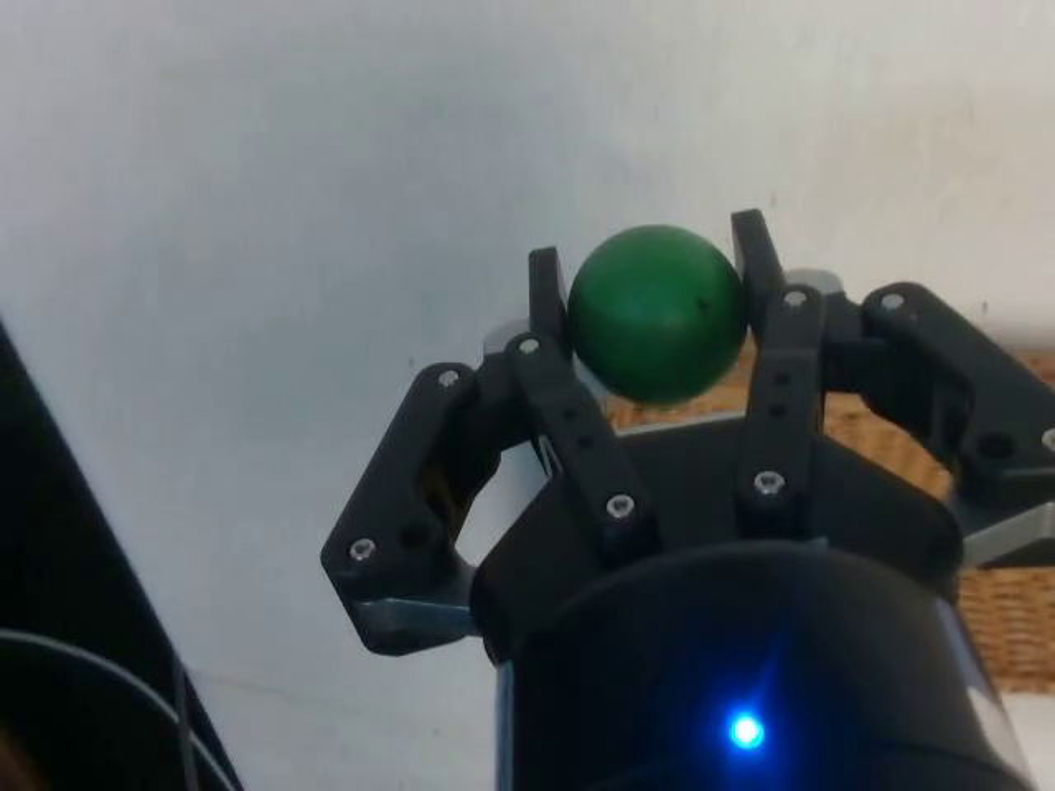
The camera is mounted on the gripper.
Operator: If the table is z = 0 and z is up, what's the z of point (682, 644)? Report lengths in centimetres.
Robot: About 27.1 centimetres
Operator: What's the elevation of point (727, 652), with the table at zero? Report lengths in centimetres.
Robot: About 27.2 centimetres
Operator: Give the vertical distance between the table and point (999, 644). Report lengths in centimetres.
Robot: About 3.9 centimetres
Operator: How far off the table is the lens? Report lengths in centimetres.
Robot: About 33.4 centimetres
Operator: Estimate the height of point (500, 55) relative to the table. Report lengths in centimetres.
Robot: About 0.0 centimetres
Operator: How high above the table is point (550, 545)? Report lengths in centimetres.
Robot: About 24.5 centimetres
